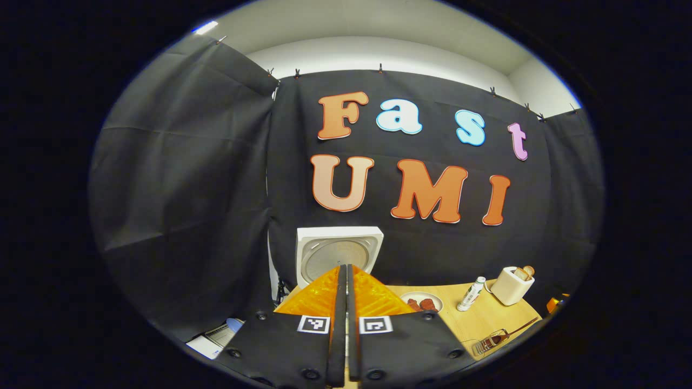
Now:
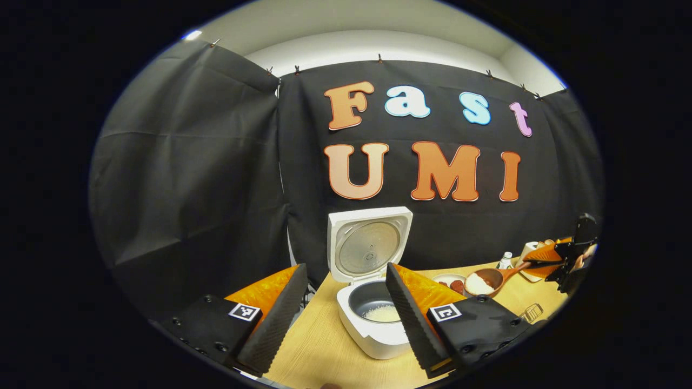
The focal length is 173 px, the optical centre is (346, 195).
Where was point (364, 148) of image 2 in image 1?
[350, 161]
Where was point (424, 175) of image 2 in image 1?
[406, 194]
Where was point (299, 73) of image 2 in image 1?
[298, 77]
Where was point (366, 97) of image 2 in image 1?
[359, 108]
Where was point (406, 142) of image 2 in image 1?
[393, 159]
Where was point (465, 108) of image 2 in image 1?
[459, 127]
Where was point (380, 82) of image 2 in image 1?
[376, 94]
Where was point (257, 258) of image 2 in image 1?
[234, 259]
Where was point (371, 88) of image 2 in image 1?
[365, 99]
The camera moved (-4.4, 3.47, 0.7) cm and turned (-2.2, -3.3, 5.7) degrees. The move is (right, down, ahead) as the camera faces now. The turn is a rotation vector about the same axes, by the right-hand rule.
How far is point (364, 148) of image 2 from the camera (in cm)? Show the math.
Match in image 1: (350, 161)
Lens distortion: too large to triangulate
Depth by eye ~ 83.6 cm
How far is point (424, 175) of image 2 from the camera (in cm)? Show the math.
Match in image 1: (406, 194)
Lens distortion: small
With the camera's turn undone = (406, 194) rotated by (2.2, 3.3, -5.7) degrees = (417, 181)
Shift in x = 417 - 424 = -7 px, too small to triangulate
Depth by eye ~ 77.1 cm
